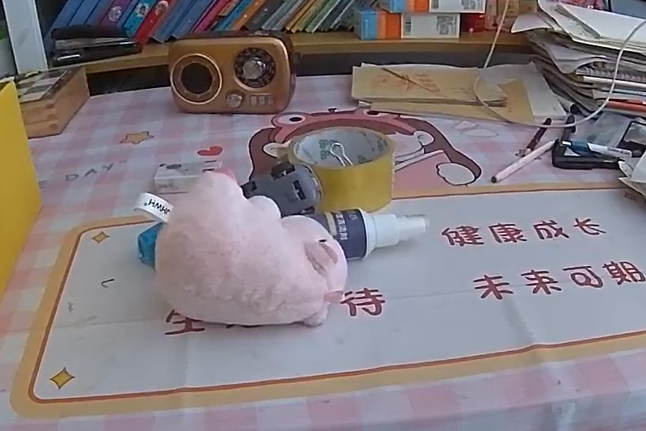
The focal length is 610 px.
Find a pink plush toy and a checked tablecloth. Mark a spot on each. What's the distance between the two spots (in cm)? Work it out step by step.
Pink plush toy: at (246, 263), depth ≈ 31.7 cm
Checked tablecloth: at (367, 412), depth ≈ 29.9 cm
Offset in the image plane ≈ 9.8 cm
Depth offset = 31.7 − 29.9 = 1.8 cm
Straight-line distance = √(offset in the image plane² + depth offset²) = √(9.8² + 1.8²) = 10.0 cm
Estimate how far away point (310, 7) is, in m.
0.786
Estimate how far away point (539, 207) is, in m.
0.449
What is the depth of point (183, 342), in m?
0.350
